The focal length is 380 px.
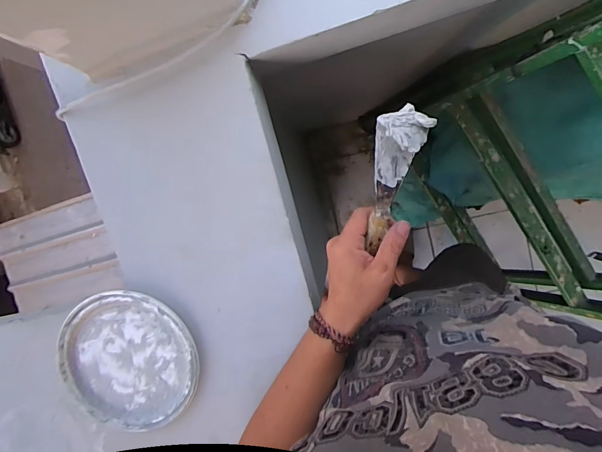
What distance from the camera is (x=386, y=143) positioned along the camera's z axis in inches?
12.94

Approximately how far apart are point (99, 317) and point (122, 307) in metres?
0.033

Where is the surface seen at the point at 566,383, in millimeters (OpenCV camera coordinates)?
(163, 97, 231)

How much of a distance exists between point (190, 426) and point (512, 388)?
1.274 feet

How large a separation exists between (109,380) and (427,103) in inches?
30.90

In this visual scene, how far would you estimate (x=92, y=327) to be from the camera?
46.6 centimetres

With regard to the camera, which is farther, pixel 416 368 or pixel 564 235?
pixel 564 235

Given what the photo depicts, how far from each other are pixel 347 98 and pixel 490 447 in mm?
654

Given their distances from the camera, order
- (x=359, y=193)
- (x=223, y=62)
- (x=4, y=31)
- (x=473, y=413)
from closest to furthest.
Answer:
(x=473, y=413), (x=4, y=31), (x=223, y=62), (x=359, y=193)

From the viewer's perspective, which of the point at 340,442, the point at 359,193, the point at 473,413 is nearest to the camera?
the point at 473,413

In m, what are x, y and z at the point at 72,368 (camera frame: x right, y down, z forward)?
(-0.294, 0.184, 0.483)

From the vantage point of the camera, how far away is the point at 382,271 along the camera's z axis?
353mm

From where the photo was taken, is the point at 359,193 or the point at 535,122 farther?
the point at 359,193

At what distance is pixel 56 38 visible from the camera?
1.106 ft

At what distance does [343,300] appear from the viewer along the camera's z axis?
0.376 metres

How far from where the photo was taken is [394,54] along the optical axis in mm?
719

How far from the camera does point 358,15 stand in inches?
14.94

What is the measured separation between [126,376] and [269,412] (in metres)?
0.203

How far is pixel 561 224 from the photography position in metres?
0.780

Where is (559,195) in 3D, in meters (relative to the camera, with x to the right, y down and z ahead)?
(0.639, -0.075, 0.929)

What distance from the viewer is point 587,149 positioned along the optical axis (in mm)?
861

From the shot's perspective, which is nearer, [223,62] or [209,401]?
[223,62]

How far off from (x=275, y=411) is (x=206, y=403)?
113mm
